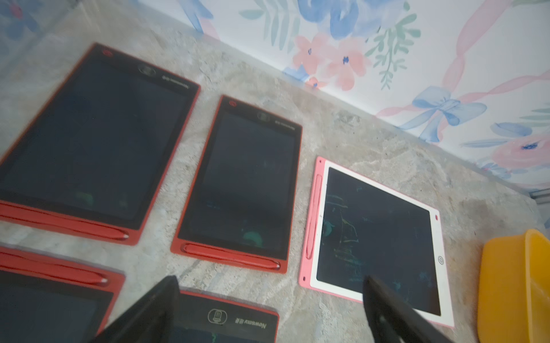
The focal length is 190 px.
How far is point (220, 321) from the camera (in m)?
0.208
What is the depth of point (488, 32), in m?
0.284
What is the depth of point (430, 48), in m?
0.310
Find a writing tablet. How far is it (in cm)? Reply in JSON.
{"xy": [235, 222], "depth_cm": 24.6}
